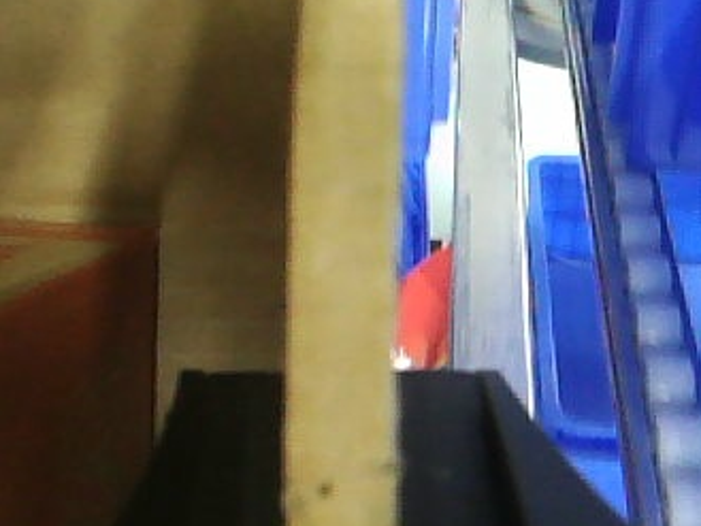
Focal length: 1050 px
- viewer distance to pixel (64, 196): 9.6 inches
- 3D dist pixel (64, 196) to pixel (39, 152): 0.5 inches
- pixel (599, 13) depth from viewpoint: 27.6 inches
- Euclidean distance pixel (599, 13) to pixel (167, 71): 20.4 inches
- depth to pixel (39, 152): 9.7 inches
- pixel (231, 81) → pixel (263, 354) length: 2.6 inches
- viewer distance to pixel (167, 71): 9.5 inches
- depth to pixel (231, 81): 9.5 inches
